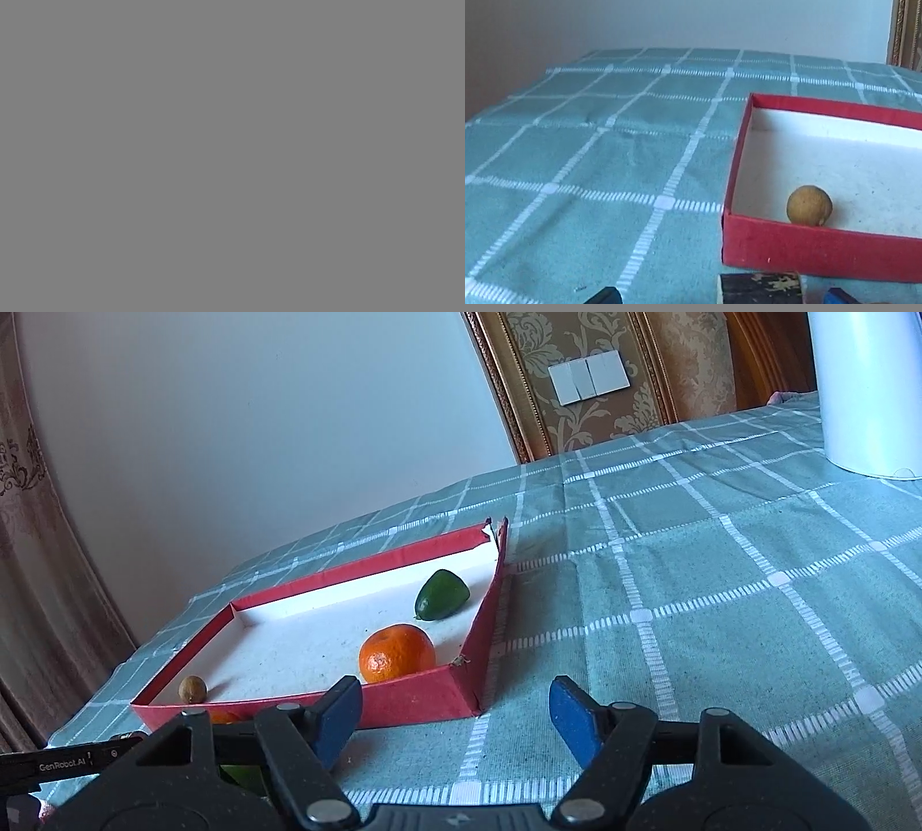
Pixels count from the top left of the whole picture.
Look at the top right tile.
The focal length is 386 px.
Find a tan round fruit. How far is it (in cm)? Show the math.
Position in the image: (809, 206)
Edge pixels: (786, 206), (832, 206)
Span in pixels = 832 - 786 = 46 px
Physical span ≈ 2.7 cm
Depth = focal length · physical span / span in pixels = 386 · 2.7 / 46 = 22.7 cm
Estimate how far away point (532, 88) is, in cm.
47.9
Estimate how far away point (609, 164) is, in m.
0.29
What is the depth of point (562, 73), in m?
0.54
